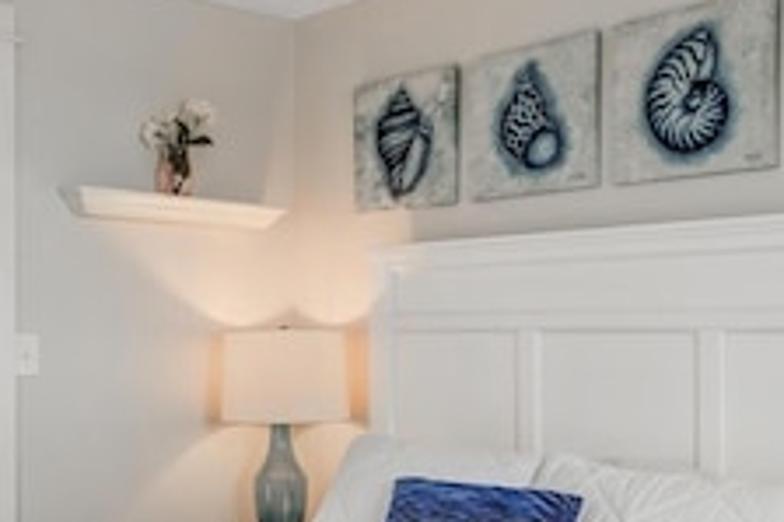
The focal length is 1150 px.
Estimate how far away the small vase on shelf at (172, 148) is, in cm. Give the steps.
Edge pixels: (182, 100), (182, 195)
True size ≈ 28.5 cm
Size in pixels = 195 - 100 = 95 px
Distance = focal length × true size / size in pixels = 1150 × 28.5 / 95 = 345.0 cm
